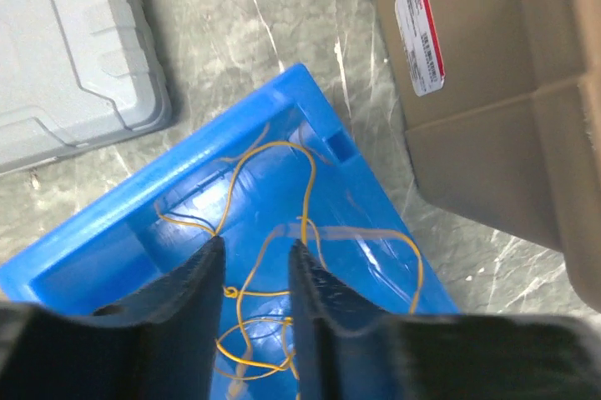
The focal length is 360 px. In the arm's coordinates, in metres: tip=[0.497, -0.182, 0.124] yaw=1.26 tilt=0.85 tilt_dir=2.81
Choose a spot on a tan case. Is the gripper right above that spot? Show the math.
Tan case: at (515, 133)
Going straight down, the gripper lands at: (259, 220)
Offset right in the picture ≈ 0.093 m
Offset up in the picture ≈ 0.045 m
Picture right, in the arm's axes = (cos(yaw), sin(yaw)) = (cos(1.26), sin(1.26)) = (0.306, 0.952)
Picture up, in the arm's axes = (-sin(yaw), cos(yaw)) = (-0.952, 0.306)
Move = offset right × picture right + offset up × picture up = 0.093 × (0.306, 0.952) + 0.045 × (-0.952, 0.306) = (-0.014, 0.102) m
Target = tip + move = (0.497, -0.182) + (-0.014, 0.102) = (0.483, -0.080) m
Length of the move = √((-0.014)² + 0.102²) = 0.103 m
Lined up (within 0.02 m)? 0.103 ≥ 0.02, so no
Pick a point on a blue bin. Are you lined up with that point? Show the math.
Blue bin: at (58, 279)
Going straight down, the gripper lands at: (259, 220)
Offset right in the picture ≈ -0.089 m
Offset up in the picture ≈ -0.018 m
Picture right, in the arm's axes = (cos(yaw), sin(yaw)) = (cos(1.26), sin(1.26)) = (0.306, 0.952)
Picture up, in the arm's axes = (-sin(yaw), cos(yaw)) = (-0.952, 0.306)
Move = offset right × picture right + offset up × picture up = -0.089 × (0.306, 0.952) + (-0.018) × (-0.952, 0.306) = (-0.010, -0.090) m
Target = tip + move = (0.497, -0.182) + (-0.010, -0.090) = (0.487, -0.272) m
Length of the move = √((-0.010)² + (-0.090)²) = 0.091 m
Lined up (within 0.02 m)? 0.091 ≥ 0.02, so no
